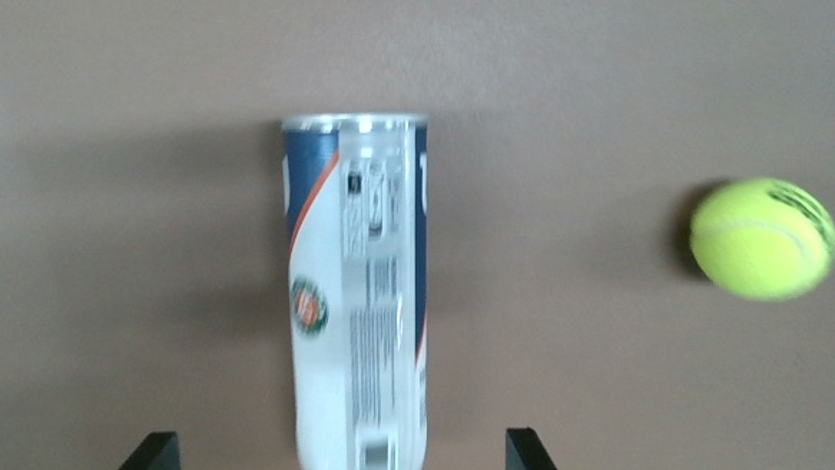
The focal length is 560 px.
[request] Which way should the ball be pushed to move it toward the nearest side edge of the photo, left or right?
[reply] right
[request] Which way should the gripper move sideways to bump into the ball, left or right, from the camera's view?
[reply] right
